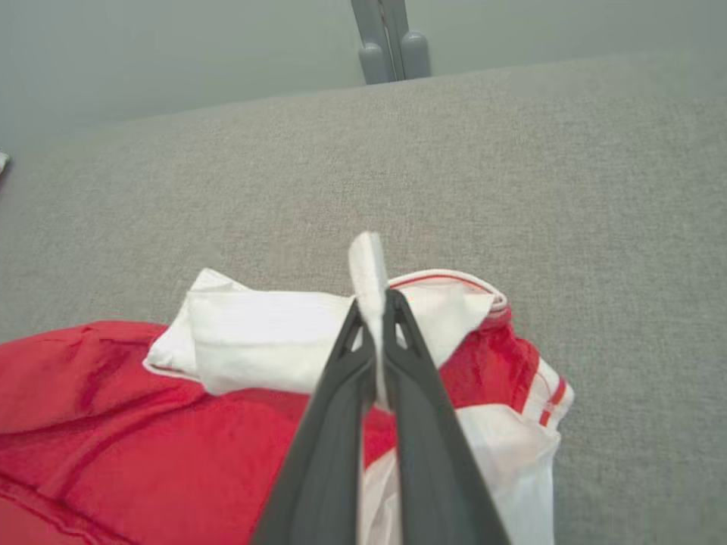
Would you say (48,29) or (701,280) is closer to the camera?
(701,280)

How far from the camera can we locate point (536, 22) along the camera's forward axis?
0.513 m

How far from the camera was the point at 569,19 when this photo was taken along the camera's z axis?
1.644 ft

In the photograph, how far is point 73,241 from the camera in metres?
0.304

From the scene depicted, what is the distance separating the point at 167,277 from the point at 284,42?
496 mm

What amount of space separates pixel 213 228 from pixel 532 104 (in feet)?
0.807

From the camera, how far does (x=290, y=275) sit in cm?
23.1

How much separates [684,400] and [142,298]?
1.010 feet

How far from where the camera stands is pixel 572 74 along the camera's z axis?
0.272 meters

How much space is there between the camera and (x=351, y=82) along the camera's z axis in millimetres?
632

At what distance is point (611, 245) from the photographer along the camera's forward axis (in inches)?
7.72

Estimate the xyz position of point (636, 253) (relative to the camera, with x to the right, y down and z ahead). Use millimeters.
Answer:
(143, -10, 191)

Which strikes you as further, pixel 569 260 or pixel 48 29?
pixel 48 29

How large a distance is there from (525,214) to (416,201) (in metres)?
0.066

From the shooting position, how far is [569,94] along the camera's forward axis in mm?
260

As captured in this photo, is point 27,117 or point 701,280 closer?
point 701,280

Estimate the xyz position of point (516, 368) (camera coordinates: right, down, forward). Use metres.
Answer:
(0.067, 0.042, 0.162)

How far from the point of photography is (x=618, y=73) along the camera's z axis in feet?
0.860

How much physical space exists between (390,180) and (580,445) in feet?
0.598

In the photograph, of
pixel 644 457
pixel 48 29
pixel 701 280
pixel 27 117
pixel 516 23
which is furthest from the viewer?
pixel 27 117

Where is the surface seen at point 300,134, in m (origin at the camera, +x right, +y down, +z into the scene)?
(-0.052, -0.114, 0.307)

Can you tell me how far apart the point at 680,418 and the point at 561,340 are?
5.6cm

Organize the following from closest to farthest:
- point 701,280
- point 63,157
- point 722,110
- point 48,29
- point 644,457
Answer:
1. point 644,457
2. point 701,280
3. point 722,110
4. point 63,157
5. point 48,29
